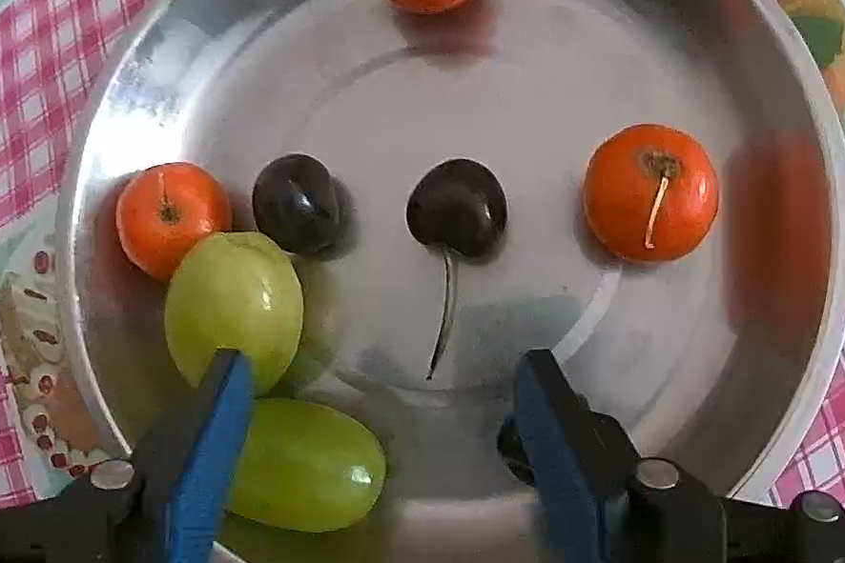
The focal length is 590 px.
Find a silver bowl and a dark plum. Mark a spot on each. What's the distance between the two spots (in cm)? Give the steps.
Silver bowl: at (611, 15), depth ≈ 17.1 cm
Dark plum: at (298, 200), depth ≈ 16.2 cm
Gap across the image ≈ 11.5 cm
Depth gap = 17.1 − 16.2 = 0.9 cm
Total distance = √(gap across the image² + depth gap²) = √(11.5² + 0.9²) = 11.5 cm
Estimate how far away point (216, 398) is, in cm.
9.6
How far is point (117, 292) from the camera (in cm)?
17.5
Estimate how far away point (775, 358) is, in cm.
12.4
